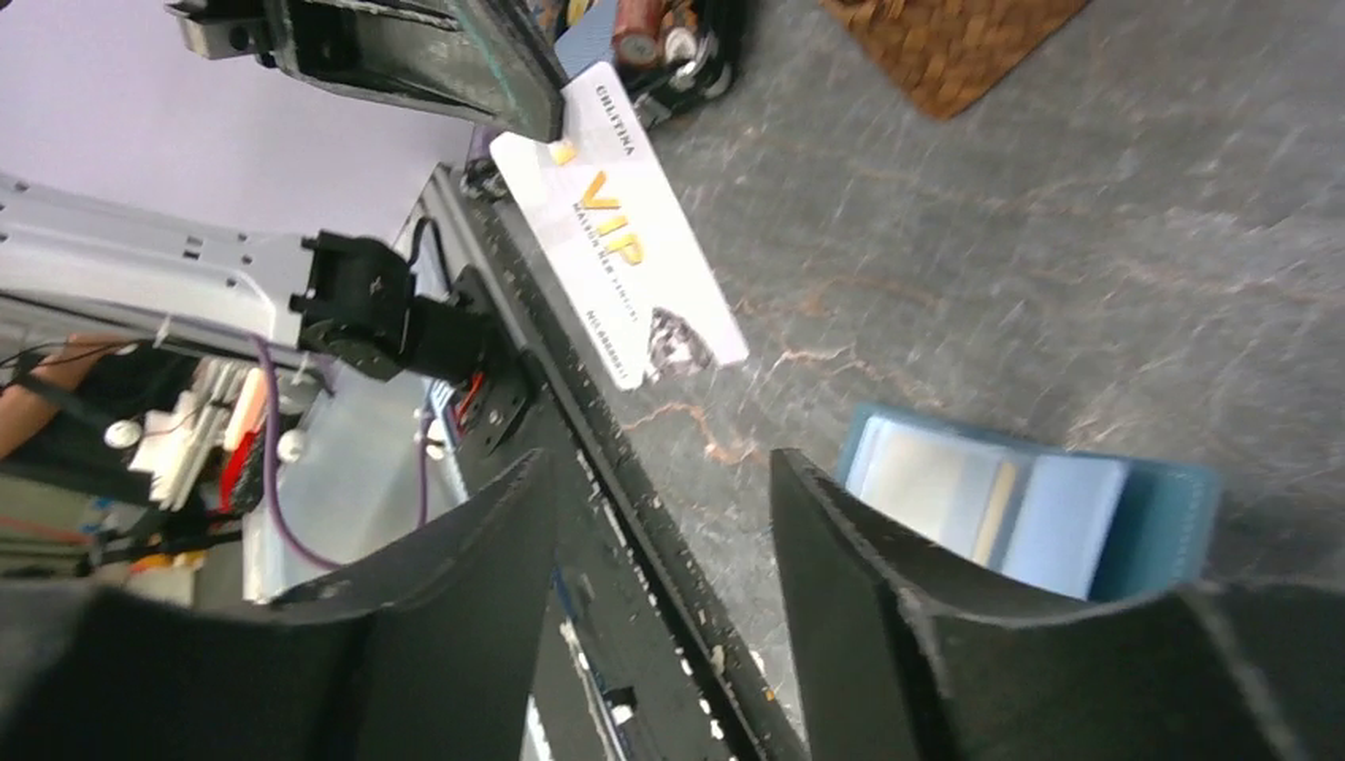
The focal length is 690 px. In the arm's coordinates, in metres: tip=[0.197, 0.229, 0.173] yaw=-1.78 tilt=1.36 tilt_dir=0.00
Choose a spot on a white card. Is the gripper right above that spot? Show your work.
White card: pixel (586, 181)
Where the gripper would land: (974, 547)
Offset right in the picture ≈ -0.019 m
Offset up in the picture ≈ 0.080 m
Picture right, in the arm's axes = (cos(yaw), sin(yaw)) = (cos(-1.78), sin(-1.78)) = (-0.208, -0.978)
Picture up, in the arm's axes = (-sin(yaw), cos(yaw)) = (0.978, -0.208)
Move = offset right × picture right + offset up × picture up = -0.019 × (-0.208, -0.978) + 0.080 × (0.978, -0.208) = (0.082, 0.002) m
Target = tip + move = (0.197, 0.229) + (0.082, 0.002) = (0.279, 0.231) m
Length of the move = √(0.082² + 0.002²) = 0.082 m
Lined up (within 0.02 m)? 0.082 ≥ 0.02, so no
